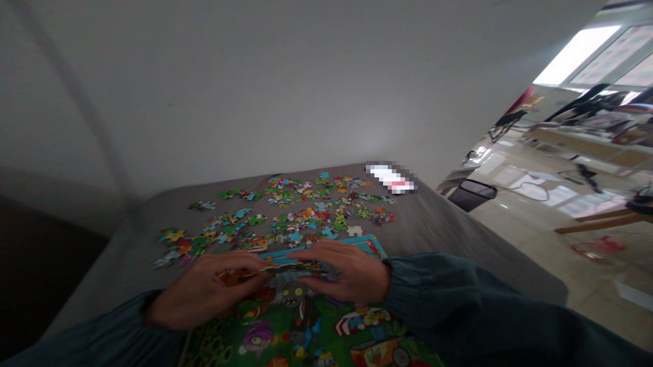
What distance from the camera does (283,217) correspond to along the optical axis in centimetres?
35.0

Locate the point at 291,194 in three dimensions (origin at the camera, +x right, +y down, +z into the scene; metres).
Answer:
(-0.101, 0.034, 0.414)

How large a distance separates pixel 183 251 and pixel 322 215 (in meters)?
0.254

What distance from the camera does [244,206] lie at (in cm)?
36.5

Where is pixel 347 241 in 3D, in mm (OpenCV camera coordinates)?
(31, 146, 315)

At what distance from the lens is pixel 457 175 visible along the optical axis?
1.282 meters

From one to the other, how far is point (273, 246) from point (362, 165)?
16.05 inches

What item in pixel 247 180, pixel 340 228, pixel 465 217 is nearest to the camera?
pixel 340 228

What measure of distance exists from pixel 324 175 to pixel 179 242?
36.5 centimetres

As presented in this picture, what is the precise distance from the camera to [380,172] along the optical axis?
52.2cm

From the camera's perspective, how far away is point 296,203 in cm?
38.9

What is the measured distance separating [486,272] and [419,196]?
23.0 cm

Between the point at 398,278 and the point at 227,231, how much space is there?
29.9 centimetres

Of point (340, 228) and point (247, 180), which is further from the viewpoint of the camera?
point (247, 180)

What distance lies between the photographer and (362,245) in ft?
1.020

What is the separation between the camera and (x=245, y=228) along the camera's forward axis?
12.68 inches

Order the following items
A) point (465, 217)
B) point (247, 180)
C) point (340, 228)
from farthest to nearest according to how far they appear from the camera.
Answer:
point (247, 180) > point (465, 217) > point (340, 228)

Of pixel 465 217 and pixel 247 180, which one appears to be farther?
pixel 247 180

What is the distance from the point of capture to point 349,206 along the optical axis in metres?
0.387

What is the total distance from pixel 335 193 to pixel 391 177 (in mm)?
205

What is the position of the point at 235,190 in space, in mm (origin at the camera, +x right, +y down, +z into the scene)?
(-239, 20, 408)

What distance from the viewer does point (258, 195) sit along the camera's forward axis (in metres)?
0.397
